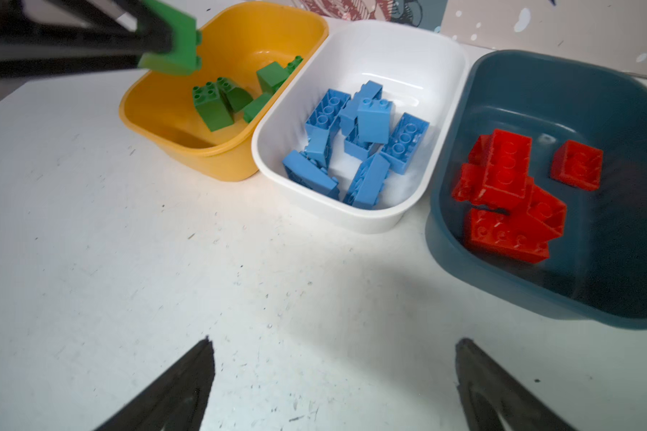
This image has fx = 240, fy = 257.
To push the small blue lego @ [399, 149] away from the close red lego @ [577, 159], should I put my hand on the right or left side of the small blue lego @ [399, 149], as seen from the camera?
Right.
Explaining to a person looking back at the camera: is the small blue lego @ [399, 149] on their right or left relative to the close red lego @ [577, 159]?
Right.
